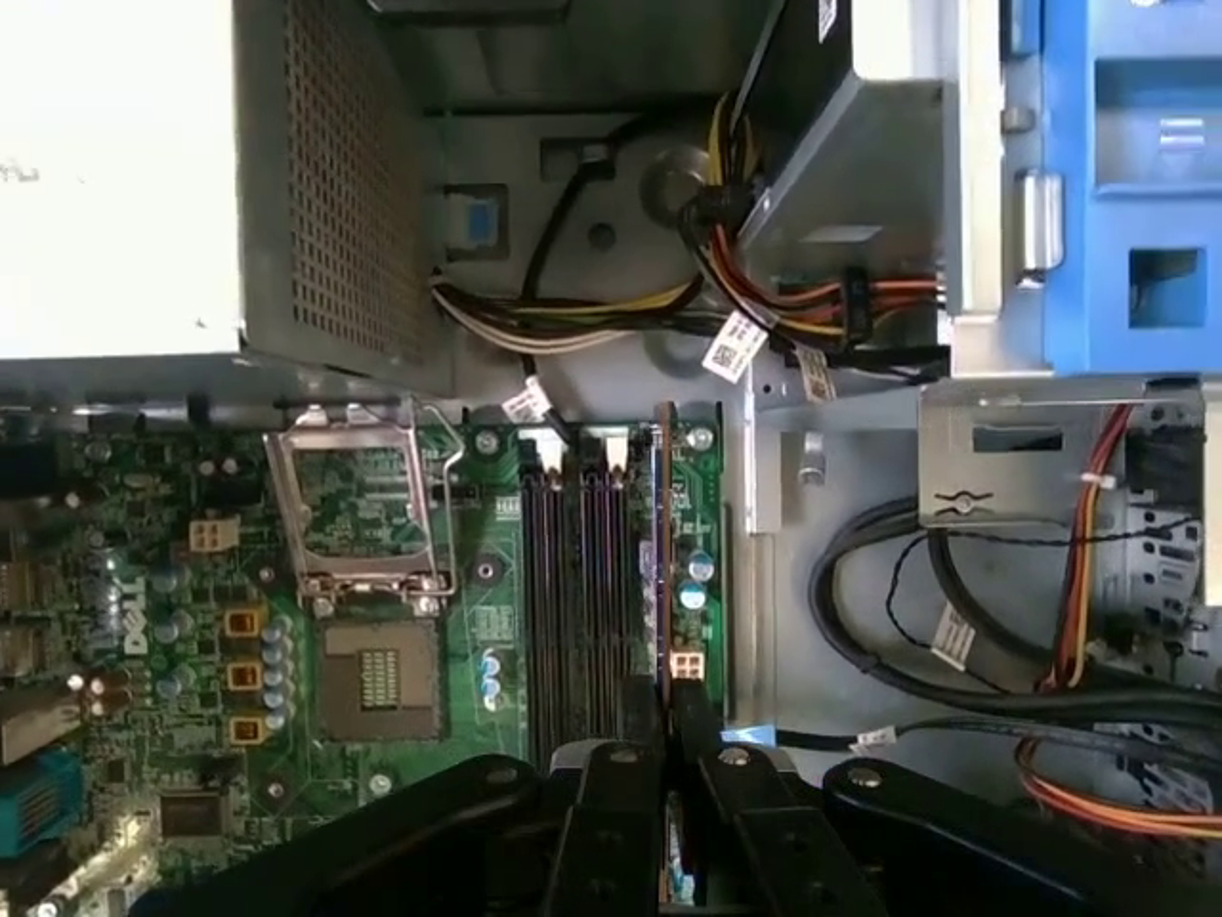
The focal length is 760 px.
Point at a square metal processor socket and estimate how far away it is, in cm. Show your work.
Pixel: (371, 677)
Endpoints: (320, 682), (440, 679)
Apparent span = √((440 − 320)² + (682 − 679)²) = 120 px
Actual span ≈ 4.1 cm
Distance = focal length × actual span ÷ apparent span = 760 × 4.1 ÷ 120 = 26.0 cm
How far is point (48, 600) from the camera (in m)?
0.258
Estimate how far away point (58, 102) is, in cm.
11.1
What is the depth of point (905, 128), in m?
0.129
